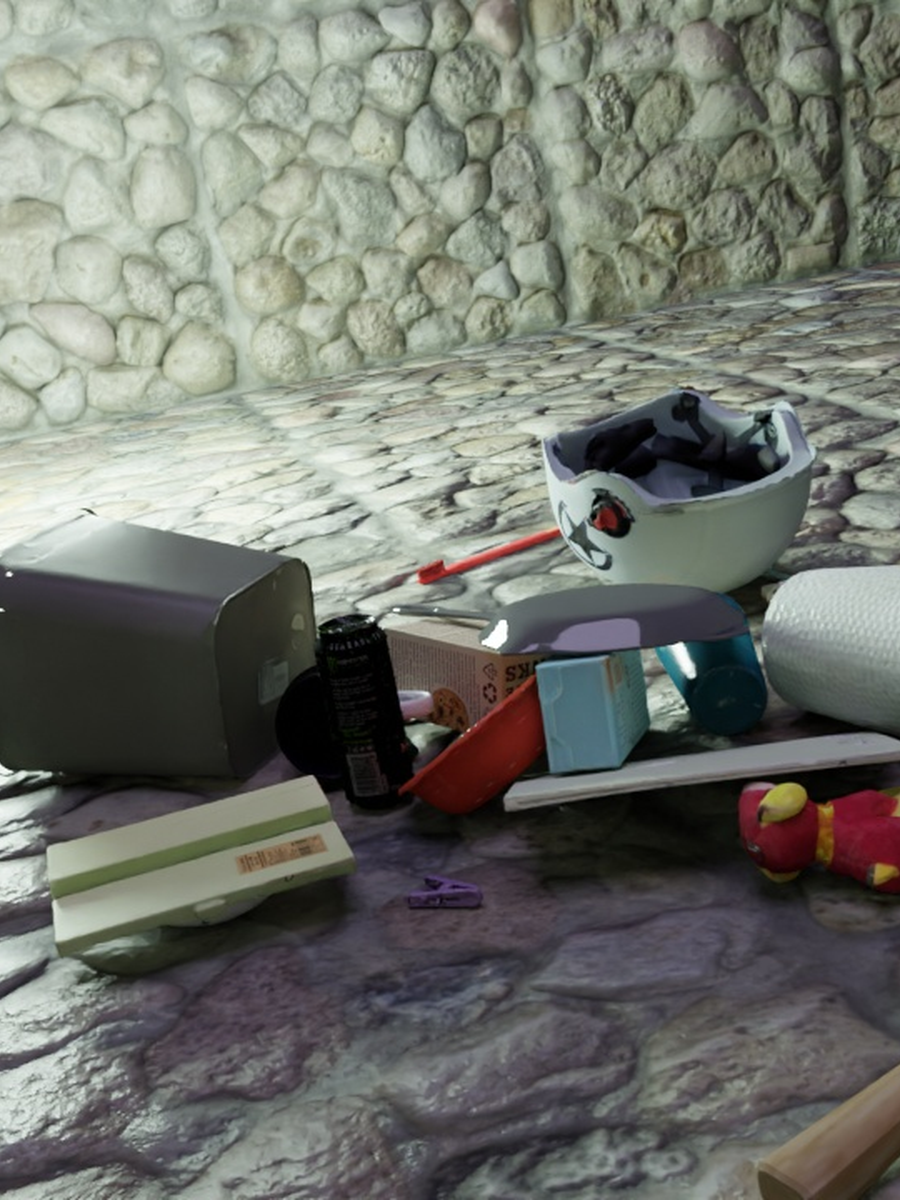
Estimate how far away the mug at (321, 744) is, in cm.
118.3
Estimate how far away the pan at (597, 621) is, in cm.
115.4
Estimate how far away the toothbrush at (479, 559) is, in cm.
165.7
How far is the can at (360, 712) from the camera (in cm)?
109.6
